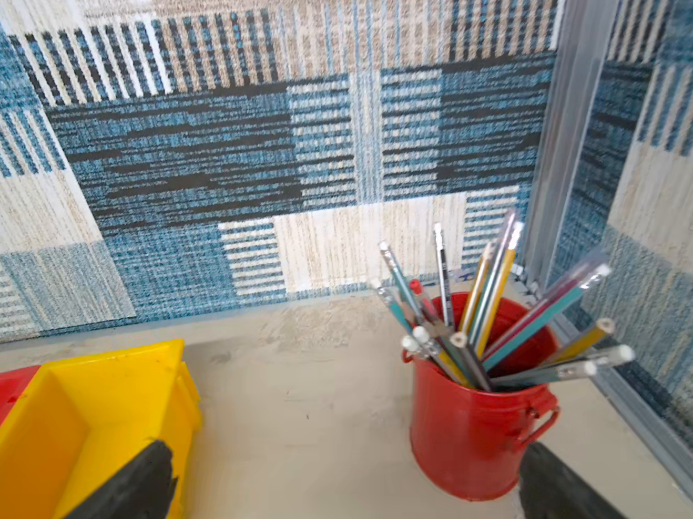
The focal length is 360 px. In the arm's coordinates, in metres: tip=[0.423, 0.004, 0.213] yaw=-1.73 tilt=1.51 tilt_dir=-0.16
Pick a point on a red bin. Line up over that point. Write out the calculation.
Red bin: pixel (472, 427)
Going straight down, the gripper lands: below the picture
Gap right in the picture ~ 0.073 m
Gap up in the picture ~ 0.090 m
Picture right, in the arm's axes = (cos(yaw), sin(yaw)) = (cos(-1.73), sin(-1.73)) = (-0.159, -0.987)
Picture up, in the arm's axes = (-sin(yaw), cos(yaw)) = (0.987, -0.159)
Move = gap right * picture right + gap up * picture up = 0.073 * (-0.159, -0.987) + 0.090 * (0.987, -0.159) = (0.077, -0.086) m
Target = tip + move = (0.423, 0.004) + (0.077, -0.086) = (0.500, -0.082) m
Length of the move = sqrt(0.077**2 + (-0.086)**2) = 0.115 m
Lined up to begin with (within 0.02 m)? 0.115 >= 0.02, so no
